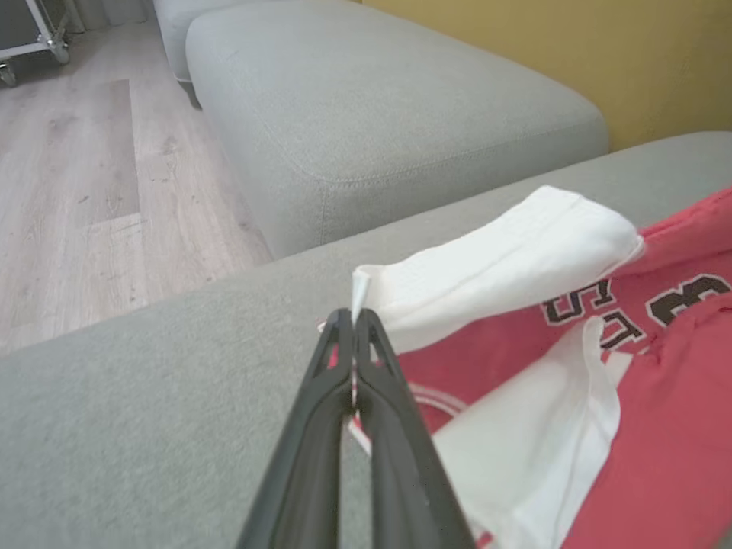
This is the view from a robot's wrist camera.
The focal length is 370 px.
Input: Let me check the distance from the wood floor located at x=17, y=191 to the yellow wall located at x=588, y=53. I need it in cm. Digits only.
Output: 149.0
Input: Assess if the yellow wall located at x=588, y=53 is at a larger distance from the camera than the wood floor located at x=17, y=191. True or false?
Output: False
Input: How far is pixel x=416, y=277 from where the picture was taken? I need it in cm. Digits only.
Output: 14.5
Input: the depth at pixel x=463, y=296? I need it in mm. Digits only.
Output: 141
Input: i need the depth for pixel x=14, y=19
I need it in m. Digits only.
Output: 1.555
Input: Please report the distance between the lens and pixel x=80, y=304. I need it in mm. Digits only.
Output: 745
